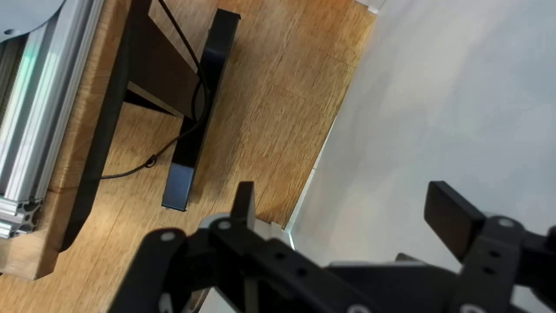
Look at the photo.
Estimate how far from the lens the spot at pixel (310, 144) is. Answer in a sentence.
Along the camera's viewing axis, the spot at pixel (310, 144) is 44.9 inches out.

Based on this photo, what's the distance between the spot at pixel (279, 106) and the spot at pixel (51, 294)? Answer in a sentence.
A straight line from the spot at pixel (279, 106) to the spot at pixel (51, 294) would be 41.2 inches long.

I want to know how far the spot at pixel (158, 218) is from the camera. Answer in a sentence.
The camera sees the spot at pixel (158, 218) at a depth of 44.7 inches.

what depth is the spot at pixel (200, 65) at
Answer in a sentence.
The distance from the camera to the spot at pixel (200, 65) is 38.5 inches.

